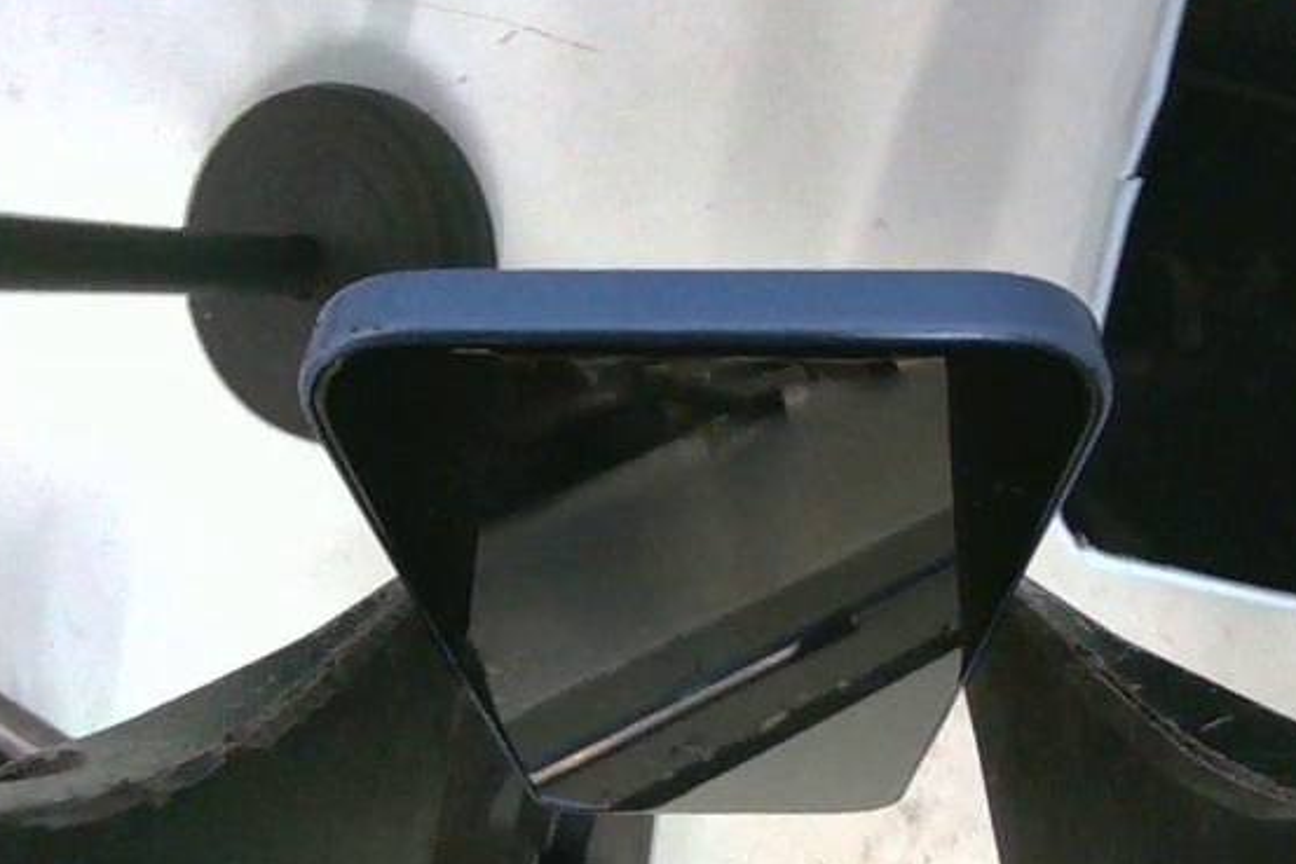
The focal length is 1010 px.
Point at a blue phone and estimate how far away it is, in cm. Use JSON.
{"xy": [706, 474], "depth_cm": 9.7}
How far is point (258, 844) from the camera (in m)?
0.08
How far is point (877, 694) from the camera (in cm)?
14.3
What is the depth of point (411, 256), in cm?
29.9
